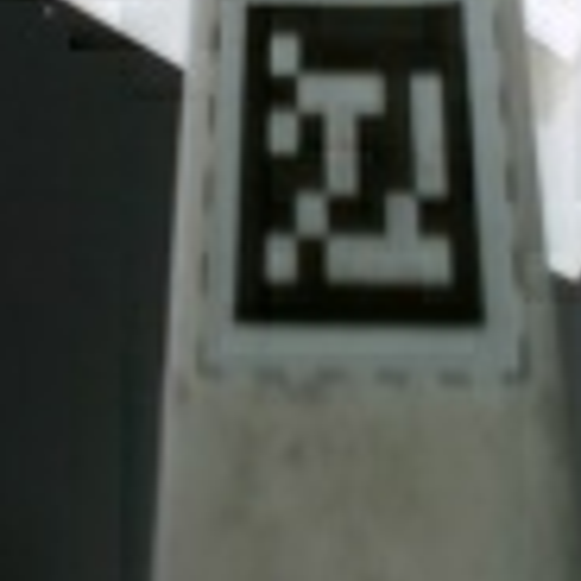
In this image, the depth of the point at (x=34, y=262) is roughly 10 in.
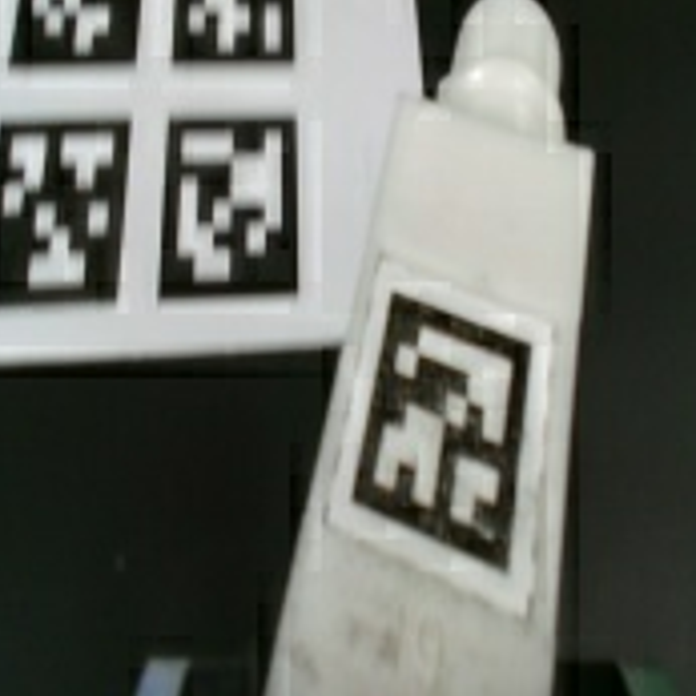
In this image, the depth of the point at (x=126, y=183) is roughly 9 in.
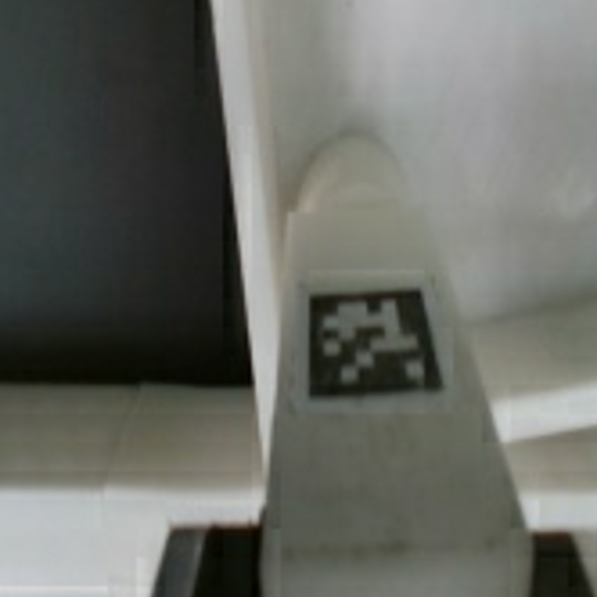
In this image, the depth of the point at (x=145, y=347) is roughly 6 in.
